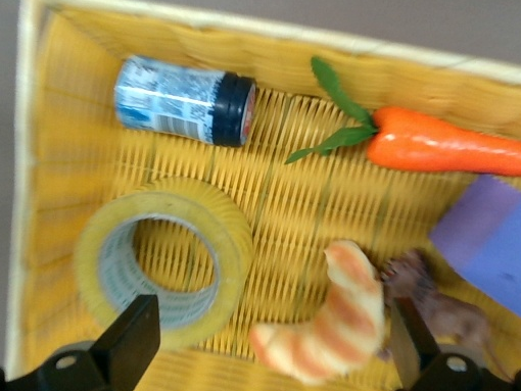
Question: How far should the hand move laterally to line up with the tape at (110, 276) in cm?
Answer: It's 12.3 cm left.

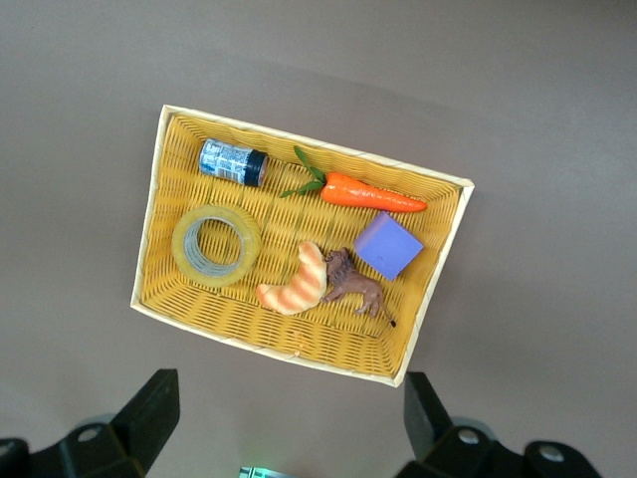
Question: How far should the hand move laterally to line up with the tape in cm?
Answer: It's 15.5 cm left.

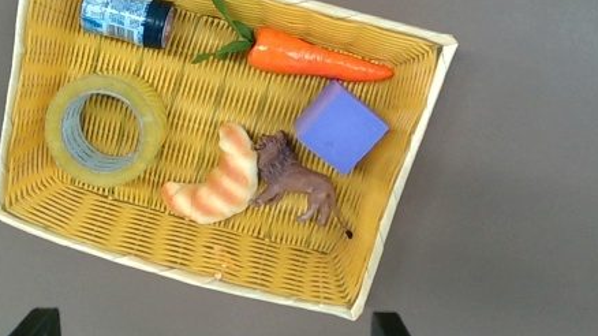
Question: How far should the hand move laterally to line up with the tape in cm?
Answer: It's 15.6 cm left.

